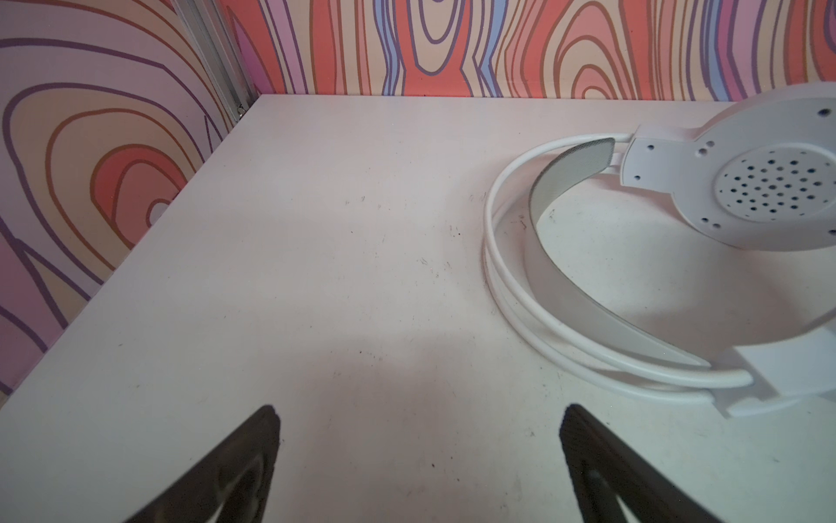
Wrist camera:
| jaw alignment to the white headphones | right 20.8cm / up 5.1cm |
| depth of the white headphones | 18.3cm |
